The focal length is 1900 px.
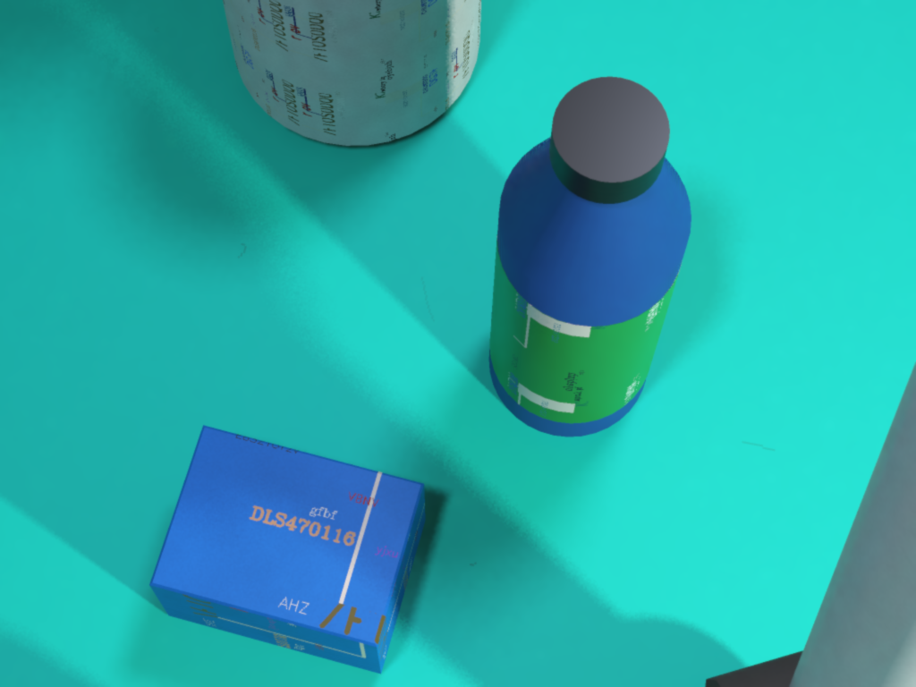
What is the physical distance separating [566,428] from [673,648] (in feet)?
0.26

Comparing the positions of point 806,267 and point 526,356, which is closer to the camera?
point 526,356

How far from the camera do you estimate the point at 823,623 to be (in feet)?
1.21

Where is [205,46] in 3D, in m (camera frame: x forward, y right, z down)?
(0.685, -0.091, -0.107)

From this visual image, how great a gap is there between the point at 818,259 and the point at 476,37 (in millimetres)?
142

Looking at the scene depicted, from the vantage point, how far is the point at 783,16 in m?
0.69

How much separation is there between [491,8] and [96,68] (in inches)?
5.69

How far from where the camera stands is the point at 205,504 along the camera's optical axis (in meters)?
0.58

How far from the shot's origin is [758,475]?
0.63 m

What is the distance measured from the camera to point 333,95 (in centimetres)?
63.1

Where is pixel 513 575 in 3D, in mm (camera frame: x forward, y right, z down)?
(618, 18, 76)

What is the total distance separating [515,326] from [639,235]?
0.07 meters

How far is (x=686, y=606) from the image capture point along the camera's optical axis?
0.61m

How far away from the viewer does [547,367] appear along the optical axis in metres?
0.58

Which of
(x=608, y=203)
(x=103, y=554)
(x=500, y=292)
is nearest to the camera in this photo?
(x=608, y=203)

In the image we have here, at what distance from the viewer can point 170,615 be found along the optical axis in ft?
2.00

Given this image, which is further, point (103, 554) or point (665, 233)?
point (103, 554)
